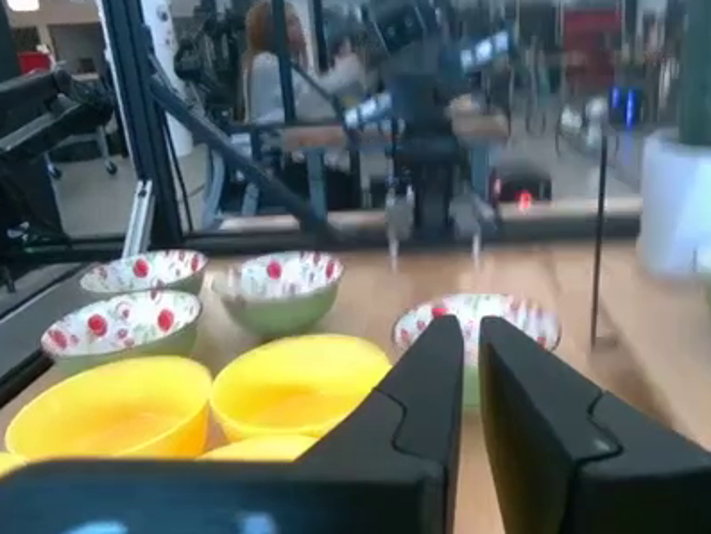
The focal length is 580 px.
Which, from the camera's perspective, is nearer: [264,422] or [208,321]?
[264,422]

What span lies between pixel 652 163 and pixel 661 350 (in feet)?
0.89

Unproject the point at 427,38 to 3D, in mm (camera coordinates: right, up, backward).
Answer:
(70, 220, -548)

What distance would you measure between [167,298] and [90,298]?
10.6 cm

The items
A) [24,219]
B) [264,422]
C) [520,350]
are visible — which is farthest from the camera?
[24,219]

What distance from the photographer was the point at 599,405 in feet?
0.22

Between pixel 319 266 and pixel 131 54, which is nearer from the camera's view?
pixel 319 266

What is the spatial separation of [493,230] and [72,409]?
1.833ft

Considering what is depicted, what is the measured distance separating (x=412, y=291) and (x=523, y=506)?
24.64 inches

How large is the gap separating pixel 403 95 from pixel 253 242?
0.39 meters

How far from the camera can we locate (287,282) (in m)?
0.65

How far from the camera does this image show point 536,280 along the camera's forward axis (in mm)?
687

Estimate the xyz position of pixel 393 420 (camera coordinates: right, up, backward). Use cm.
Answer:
(0.4, -1.7, -6.6)

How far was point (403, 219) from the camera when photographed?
76.1cm

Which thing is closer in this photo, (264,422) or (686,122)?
(264,422)

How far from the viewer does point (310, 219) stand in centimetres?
86.8

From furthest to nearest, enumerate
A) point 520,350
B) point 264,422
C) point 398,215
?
point 398,215 → point 264,422 → point 520,350

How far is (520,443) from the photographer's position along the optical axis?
0.08 m

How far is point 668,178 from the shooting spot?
58.6cm

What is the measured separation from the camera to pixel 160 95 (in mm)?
823

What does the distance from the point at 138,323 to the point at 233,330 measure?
0.304ft

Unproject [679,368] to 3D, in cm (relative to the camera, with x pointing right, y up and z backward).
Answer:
(23.2, -7.3, -39.4)

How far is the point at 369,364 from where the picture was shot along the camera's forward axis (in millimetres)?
446
